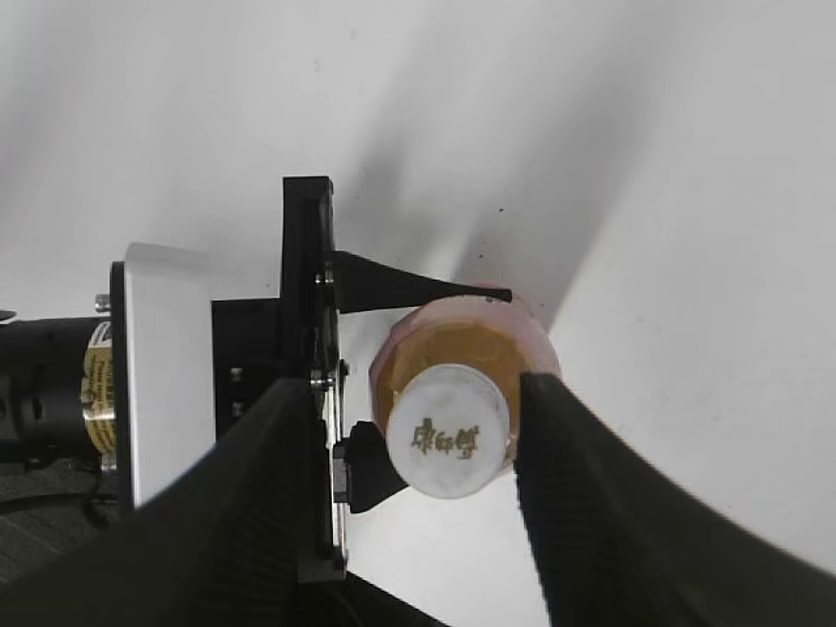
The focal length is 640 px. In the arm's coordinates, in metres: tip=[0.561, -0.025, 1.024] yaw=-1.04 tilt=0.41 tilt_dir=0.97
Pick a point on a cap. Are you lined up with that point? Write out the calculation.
Cap: pixel (450, 450)
Where the gripper would land: (434, 392)
Error right in the image ≈ 0.004 m
Error up in the image ≈ -0.013 m
Image right, in the arm's axes = (cos(yaw), sin(yaw)) = (cos(-1.04), sin(-1.04)) = (0.506, -0.862)
Image up, in the arm's axes = (-sin(yaw), cos(yaw)) = (0.862, 0.506)
Move = error right × image right + error up × image up = 0.004 × (0.506, -0.862) + (-0.013) × (0.862, 0.506) = (-0.009, -0.010) m
Goal = tip + move = (0.561, -0.025) + (-0.009, -0.010) = (0.552, -0.035) m
Distance to move = √((-0.009)² + (-0.010)²) = 0.013 m
Lined up (within 0.02 m)? 0.013 < 0.02, so yes
